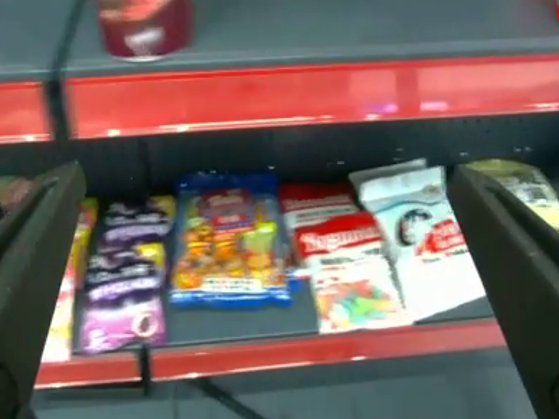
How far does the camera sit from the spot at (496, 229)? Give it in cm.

From where the picture was taken, the spot at (496, 229) is about 11.2 centimetres away.

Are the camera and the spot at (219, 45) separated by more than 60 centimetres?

No.

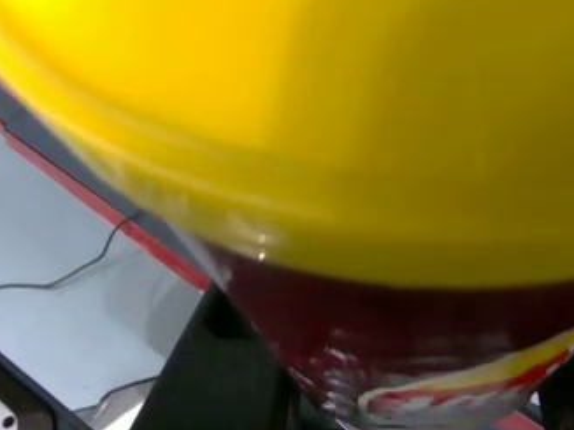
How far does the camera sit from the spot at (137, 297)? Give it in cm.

From where the picture was taken, the spot at (137, 297) is about 131.6 centimetres away.

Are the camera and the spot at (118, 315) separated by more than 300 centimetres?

No.

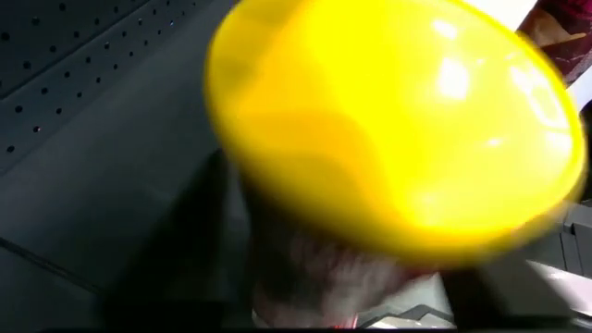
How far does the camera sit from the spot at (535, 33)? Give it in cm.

From where the picture was taken, the spot at (535, 33) is about 25.7 centimetres away.

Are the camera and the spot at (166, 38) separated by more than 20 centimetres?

Yes.

